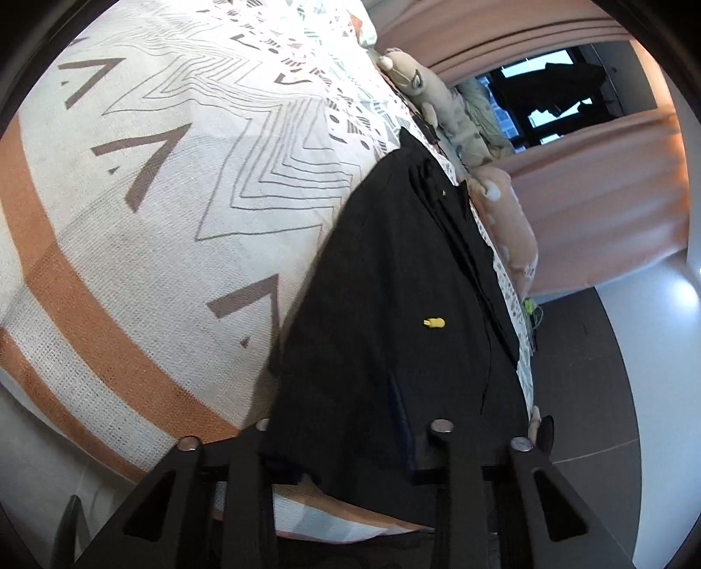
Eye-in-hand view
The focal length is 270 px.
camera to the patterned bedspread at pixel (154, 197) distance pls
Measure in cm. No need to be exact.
About 7 centimetres.
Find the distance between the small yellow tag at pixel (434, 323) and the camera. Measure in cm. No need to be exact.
22 centimetres from the camera.
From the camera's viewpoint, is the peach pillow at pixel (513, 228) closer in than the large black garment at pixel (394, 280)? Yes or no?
No.
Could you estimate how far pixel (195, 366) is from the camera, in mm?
It's 72 millimetres away.
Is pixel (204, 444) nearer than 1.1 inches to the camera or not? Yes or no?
No.
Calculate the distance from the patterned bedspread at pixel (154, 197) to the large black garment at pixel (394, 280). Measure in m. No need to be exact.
0.15 metres
